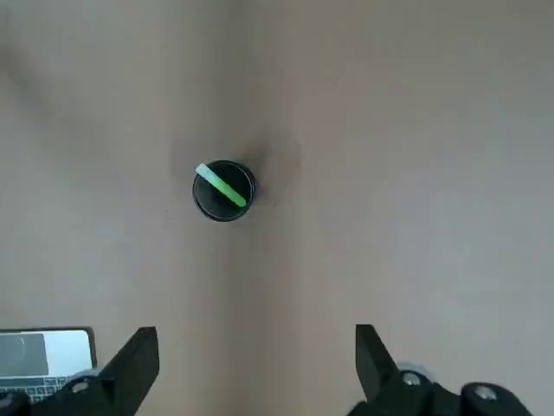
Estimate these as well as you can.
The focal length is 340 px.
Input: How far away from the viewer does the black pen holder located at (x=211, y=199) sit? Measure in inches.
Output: Its depth is about 19.4 inches.
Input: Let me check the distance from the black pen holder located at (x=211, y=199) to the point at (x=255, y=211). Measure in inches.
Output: About 4.4 inches, straight-line.
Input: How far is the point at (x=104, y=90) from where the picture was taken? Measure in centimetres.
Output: Its depth is about 57.1 centimetres.
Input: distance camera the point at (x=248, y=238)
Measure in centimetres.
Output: Around 59.3 centimetres.
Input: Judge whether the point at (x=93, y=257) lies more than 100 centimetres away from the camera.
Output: no
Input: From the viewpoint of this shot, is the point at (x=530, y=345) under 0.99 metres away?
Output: yes
